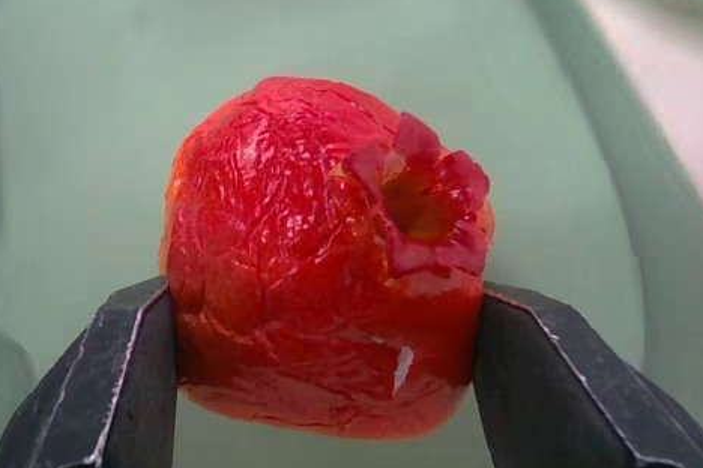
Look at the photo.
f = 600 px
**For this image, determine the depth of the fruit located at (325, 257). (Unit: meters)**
The fruit located at (325, 257) sits about 0.077 m away.

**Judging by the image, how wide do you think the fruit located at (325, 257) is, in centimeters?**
That'd be about 4.8 cm.

